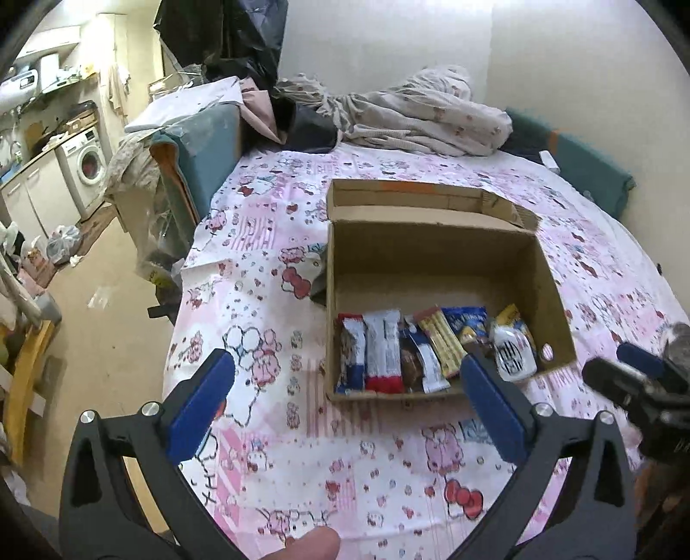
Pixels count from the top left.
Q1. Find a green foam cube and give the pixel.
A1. not in view

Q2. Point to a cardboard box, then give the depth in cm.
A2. x=436, y=254, 34.0 centimetres

